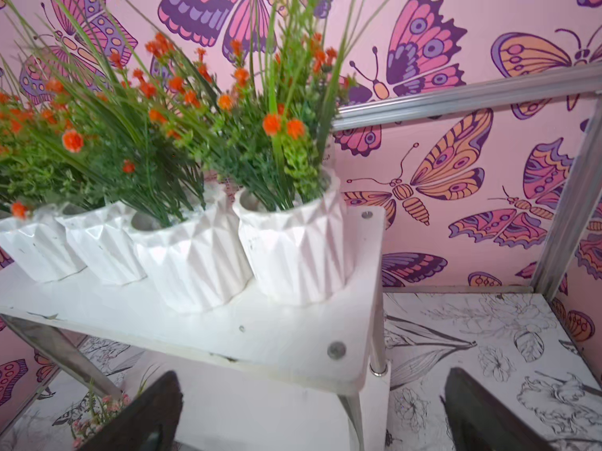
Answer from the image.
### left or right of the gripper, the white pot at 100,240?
left

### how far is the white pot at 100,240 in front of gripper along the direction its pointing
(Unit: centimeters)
16.4

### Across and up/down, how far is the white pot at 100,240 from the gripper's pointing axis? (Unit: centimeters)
20.5 to the left and 3.3 down

